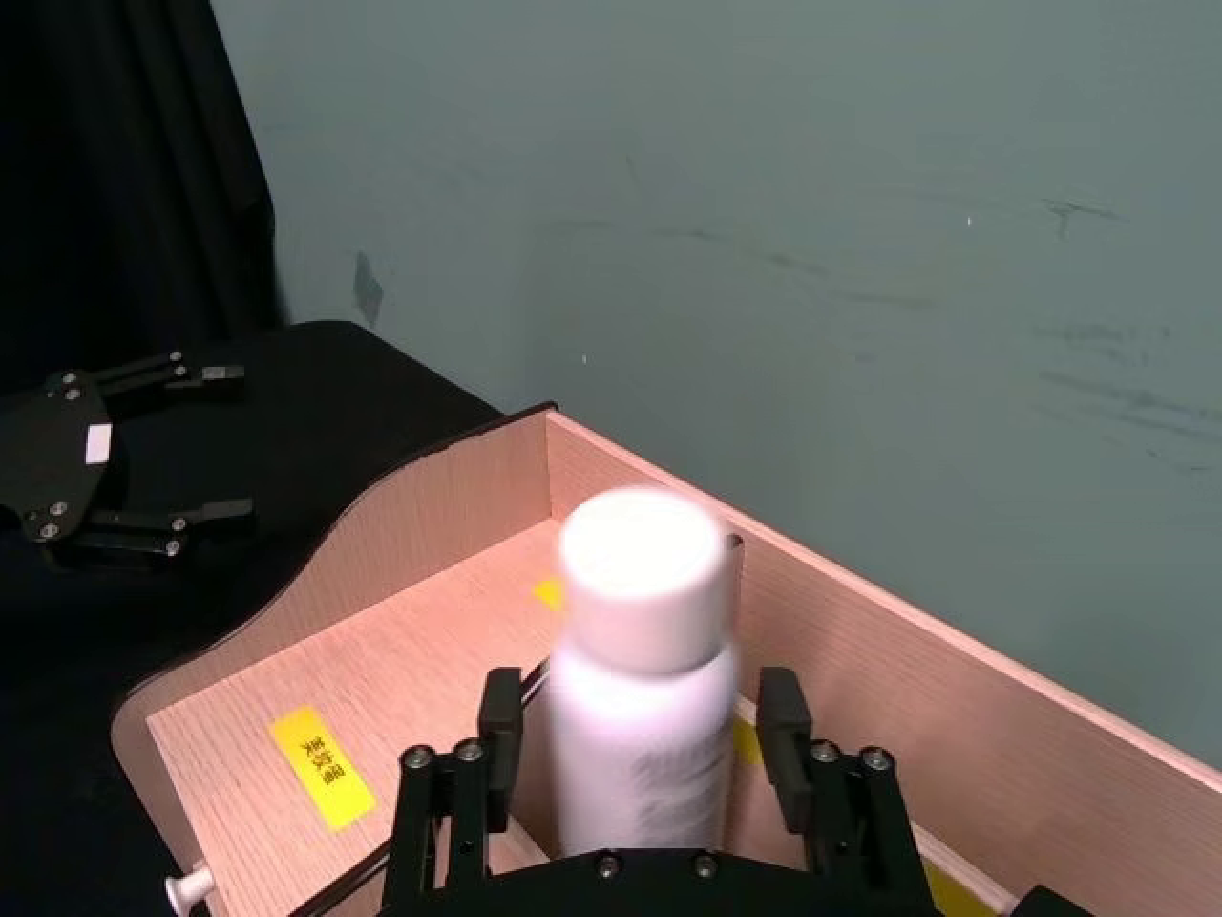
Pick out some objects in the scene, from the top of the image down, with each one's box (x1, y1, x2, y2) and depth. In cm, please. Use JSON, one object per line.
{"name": "black curtain", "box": [0, 0, 279, 394], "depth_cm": 81.9}
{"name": "wooden storage box", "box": [113, 409, 1222, 917], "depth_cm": 19.9}

